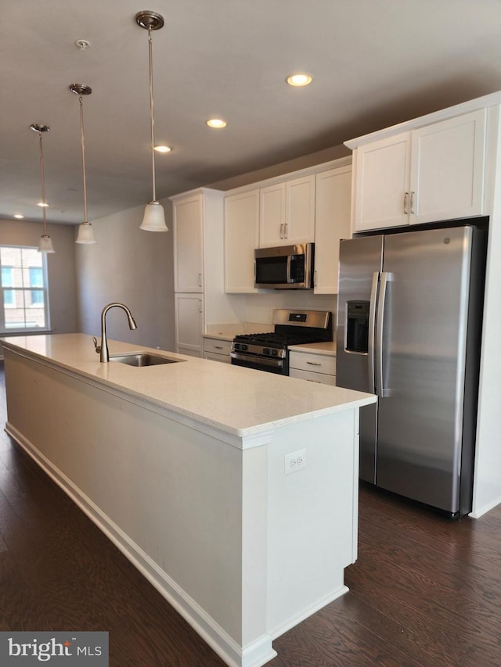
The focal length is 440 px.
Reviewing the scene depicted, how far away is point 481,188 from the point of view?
2.36 meters

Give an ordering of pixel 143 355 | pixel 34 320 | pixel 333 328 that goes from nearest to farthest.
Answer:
1. pixel 143 355
2. pixel 333 328
3. pixel 34 320

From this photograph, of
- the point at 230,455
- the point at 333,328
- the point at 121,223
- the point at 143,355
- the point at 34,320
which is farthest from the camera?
the point at 34,320

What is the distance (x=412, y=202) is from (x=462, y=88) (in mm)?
765

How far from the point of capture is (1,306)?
26.5 ft

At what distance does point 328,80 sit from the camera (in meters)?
2.58

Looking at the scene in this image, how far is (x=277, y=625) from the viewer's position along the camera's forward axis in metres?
1.66

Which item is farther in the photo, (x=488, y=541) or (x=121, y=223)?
(x=121, y=223)

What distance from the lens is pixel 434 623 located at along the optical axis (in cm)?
173

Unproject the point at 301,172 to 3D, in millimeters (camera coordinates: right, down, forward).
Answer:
(433, -1362, 3689)

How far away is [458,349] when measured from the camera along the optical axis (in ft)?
7.93

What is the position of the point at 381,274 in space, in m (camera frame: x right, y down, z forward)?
(0.82, -0.37, 2.72)

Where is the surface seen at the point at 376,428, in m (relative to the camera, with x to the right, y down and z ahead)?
(0.82, 0.62, 2.84)

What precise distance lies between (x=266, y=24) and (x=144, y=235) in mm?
4649

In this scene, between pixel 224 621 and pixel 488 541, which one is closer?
pixel 224 621

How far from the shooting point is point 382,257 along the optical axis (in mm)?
2744

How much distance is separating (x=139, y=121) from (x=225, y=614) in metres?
3.16

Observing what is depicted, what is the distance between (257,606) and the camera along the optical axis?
154 cm

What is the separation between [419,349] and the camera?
8.45 feet

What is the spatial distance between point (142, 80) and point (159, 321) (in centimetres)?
393

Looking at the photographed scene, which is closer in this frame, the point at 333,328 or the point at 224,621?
the point at 224,621

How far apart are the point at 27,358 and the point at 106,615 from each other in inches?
89.1

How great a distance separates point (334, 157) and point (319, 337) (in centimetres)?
159
